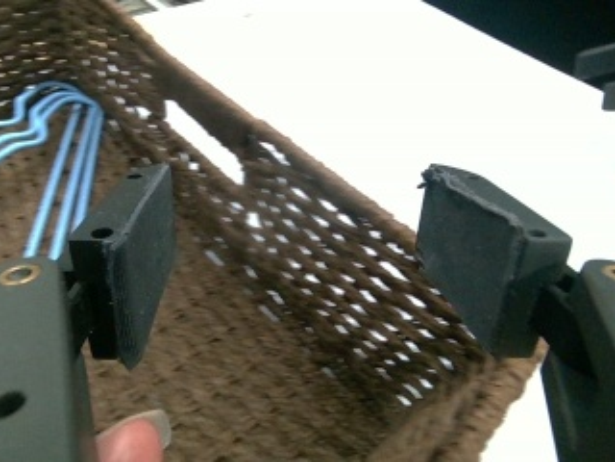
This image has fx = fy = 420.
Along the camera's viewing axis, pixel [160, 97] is 25 cm out.
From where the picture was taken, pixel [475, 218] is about 10 cm away.
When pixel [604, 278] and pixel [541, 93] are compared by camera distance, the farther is pixel [541, 93].
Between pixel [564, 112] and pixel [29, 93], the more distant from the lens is pixel [564, 112].
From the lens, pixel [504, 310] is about 9 cm away.
